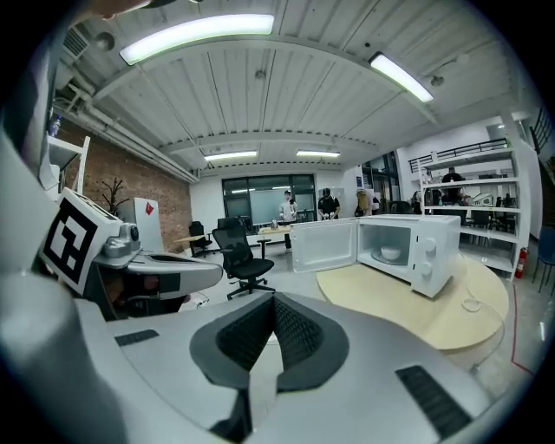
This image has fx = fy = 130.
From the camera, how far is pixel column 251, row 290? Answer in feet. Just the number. 5.6
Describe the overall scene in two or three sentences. A wide fisheye view shows a bright indoor workspace with a white ribbed ceiling and long lights. A grey gripper with dark, textured fingers fills the foreground, and a white appliance with its door open stands on a rounded pale table to the right. Behind them are a black office chair, white shelving, a brick wall and a few people in the distance.
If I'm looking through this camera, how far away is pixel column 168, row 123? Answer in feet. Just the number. 5.1
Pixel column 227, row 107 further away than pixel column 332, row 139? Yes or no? no
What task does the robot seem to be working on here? Using a microwave
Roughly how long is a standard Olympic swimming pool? 50 metres
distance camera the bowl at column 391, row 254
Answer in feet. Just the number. 1.6
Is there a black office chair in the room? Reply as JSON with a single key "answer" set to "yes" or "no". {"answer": "yes"}
